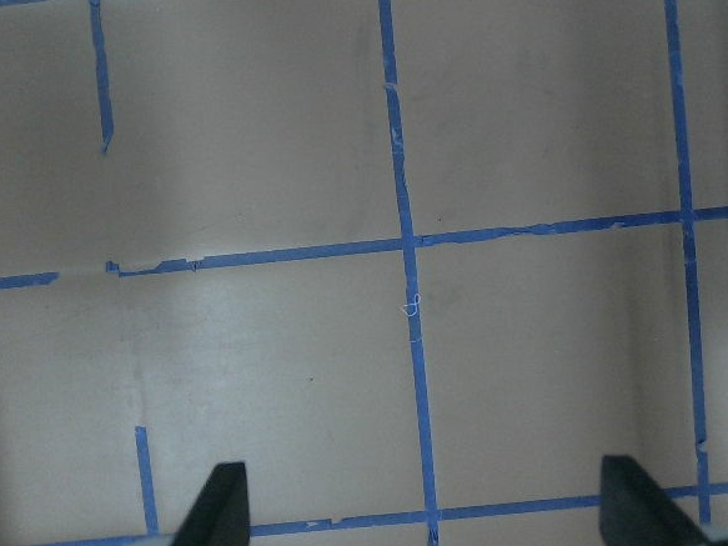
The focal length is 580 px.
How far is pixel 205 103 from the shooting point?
1.621 ft

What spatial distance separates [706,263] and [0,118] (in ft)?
2.025

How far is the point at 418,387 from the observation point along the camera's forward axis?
506 mm

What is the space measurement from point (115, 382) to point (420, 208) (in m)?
0.306

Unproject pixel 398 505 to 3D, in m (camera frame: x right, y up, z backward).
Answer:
(0.031, -0.204, -0.513)

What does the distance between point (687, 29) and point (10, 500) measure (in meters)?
0.715

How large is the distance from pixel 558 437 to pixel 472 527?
0.110 meters

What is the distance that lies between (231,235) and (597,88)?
335 mm

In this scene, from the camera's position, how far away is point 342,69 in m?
0.488

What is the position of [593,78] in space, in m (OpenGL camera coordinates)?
(0.194, 0.164, -0.483)

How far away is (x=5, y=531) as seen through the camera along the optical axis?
0.526 m

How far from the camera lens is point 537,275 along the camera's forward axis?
0.496m

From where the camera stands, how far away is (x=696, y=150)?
0.484 meters

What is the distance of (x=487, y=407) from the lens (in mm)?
505

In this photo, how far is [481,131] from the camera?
1.603ft

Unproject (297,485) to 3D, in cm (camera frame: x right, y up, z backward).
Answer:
(-5.8, -18.6, -51.5)

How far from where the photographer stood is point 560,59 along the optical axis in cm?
48.2

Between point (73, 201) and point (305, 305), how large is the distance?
21.8cm
